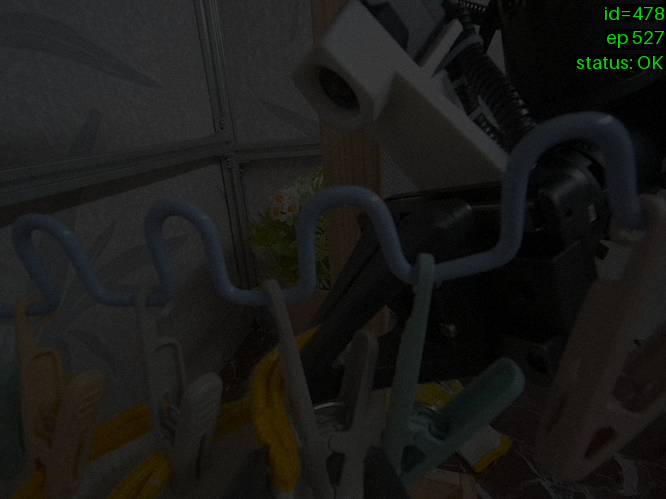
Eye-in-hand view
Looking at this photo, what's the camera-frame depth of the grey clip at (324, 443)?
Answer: About 0.110 meters
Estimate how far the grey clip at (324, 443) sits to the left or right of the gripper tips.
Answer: Right: 0.003 meters
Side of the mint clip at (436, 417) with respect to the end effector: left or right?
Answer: Right
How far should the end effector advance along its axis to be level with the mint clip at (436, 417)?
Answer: About 0.018 meters
